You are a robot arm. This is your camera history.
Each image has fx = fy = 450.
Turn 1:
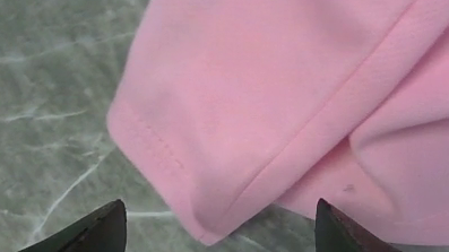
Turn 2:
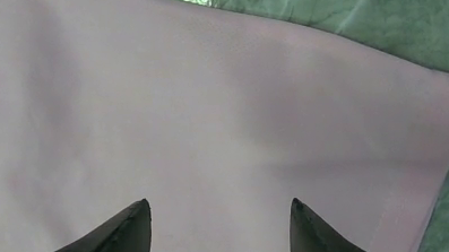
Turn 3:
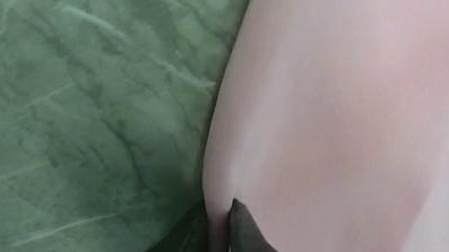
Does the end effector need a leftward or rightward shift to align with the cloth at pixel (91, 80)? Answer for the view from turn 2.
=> left
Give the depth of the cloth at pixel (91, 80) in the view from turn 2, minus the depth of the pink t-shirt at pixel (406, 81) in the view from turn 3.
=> 2.2 in
